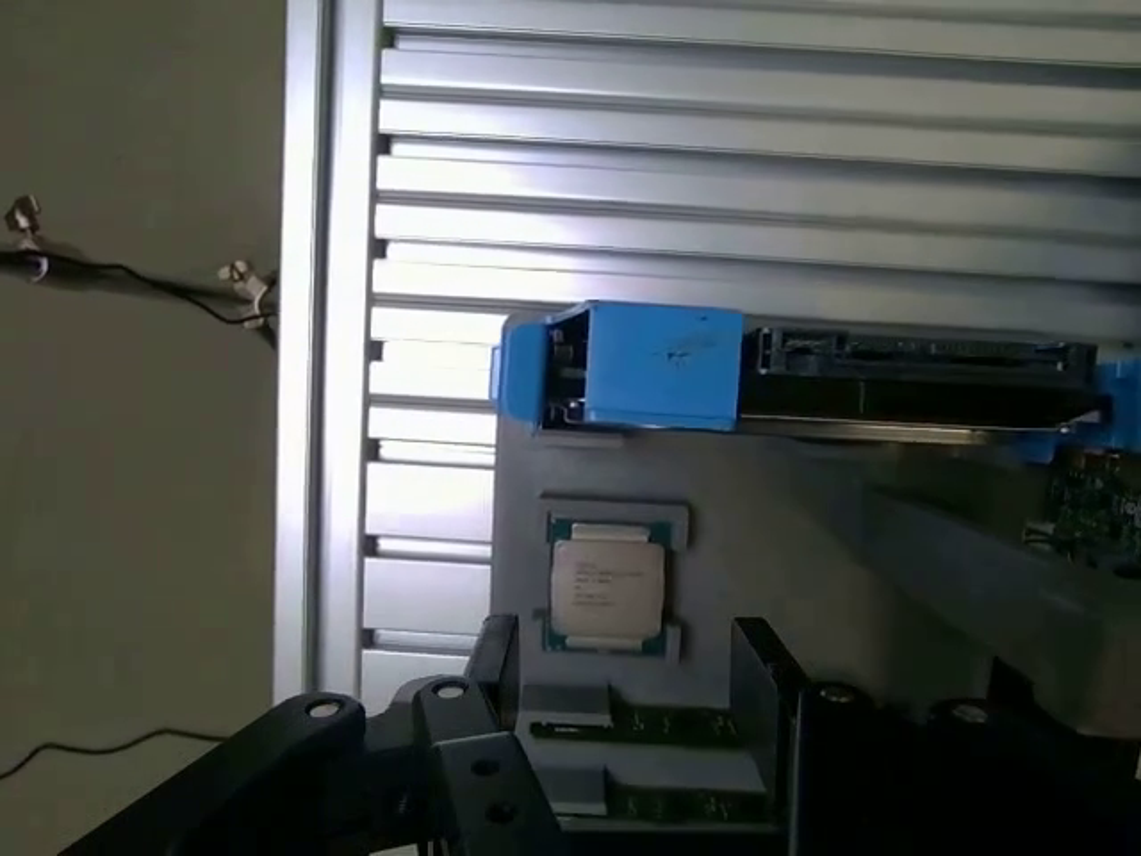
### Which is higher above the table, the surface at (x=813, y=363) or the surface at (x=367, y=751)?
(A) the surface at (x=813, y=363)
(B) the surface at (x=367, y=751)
B

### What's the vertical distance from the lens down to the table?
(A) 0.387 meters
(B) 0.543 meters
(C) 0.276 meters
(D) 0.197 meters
C

